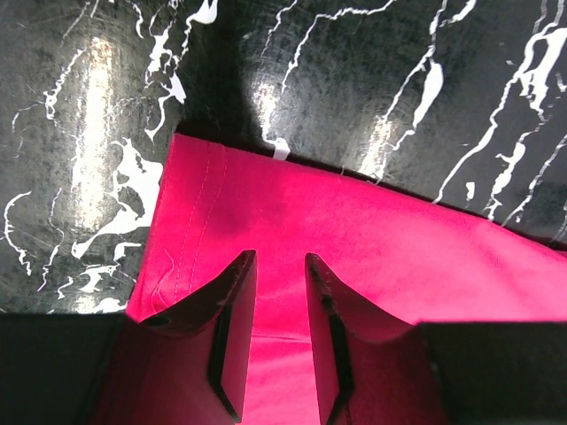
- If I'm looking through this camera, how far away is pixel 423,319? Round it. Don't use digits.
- Nine inches.
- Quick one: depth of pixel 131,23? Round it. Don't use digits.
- Four inches.
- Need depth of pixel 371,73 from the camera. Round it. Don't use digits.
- Six inches.
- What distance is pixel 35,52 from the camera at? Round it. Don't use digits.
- Four inches.
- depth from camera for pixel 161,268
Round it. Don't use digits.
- Six inches.
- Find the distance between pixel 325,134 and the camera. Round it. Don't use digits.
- Six inches.
